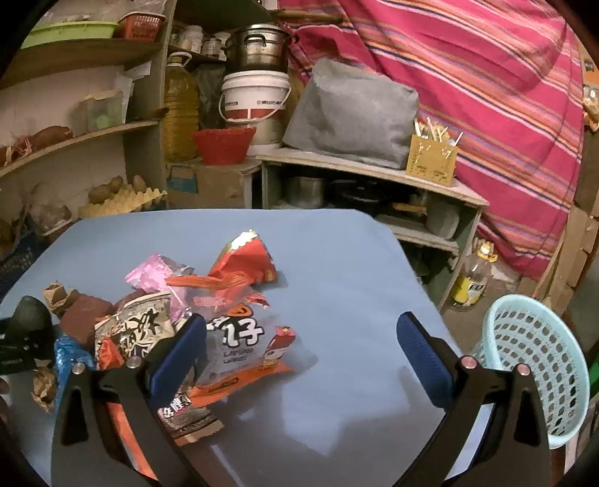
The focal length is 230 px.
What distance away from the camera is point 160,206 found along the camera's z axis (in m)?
0.716

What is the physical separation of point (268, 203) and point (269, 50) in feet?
2.130

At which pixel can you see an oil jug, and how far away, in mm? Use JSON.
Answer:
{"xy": [180, 109], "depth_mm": 717}

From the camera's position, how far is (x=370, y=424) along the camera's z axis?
0.129m

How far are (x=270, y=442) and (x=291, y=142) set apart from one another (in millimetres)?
945

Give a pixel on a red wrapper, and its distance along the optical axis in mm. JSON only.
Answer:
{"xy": [243, 262], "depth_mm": 226}

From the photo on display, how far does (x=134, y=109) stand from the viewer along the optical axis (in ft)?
1.895

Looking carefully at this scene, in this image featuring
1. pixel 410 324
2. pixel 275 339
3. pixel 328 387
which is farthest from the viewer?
pixel 328 387

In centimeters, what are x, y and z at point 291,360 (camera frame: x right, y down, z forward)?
(-0.8, 9.9, 18.3)

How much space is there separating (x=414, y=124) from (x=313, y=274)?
653 mm

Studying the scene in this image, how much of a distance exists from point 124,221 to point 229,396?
0.423 metres

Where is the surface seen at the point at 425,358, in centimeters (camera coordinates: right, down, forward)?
(5.0, 4.5, 7.4)

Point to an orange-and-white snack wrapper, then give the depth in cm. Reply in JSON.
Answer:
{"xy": [243, 352], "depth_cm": 12.2}

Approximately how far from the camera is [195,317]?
3.78 inches

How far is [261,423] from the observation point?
0.129m

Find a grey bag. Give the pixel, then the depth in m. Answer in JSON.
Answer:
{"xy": [352, 112], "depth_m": 0.651}

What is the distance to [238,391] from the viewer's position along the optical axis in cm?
15.1

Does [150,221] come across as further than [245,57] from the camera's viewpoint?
No

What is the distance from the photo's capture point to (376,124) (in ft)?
2.088

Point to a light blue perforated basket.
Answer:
(539, 367)

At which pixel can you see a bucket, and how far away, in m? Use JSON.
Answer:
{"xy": [255, 101], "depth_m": 0.777}

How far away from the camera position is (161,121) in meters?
0.600

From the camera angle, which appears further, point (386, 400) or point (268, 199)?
point (268, 199)
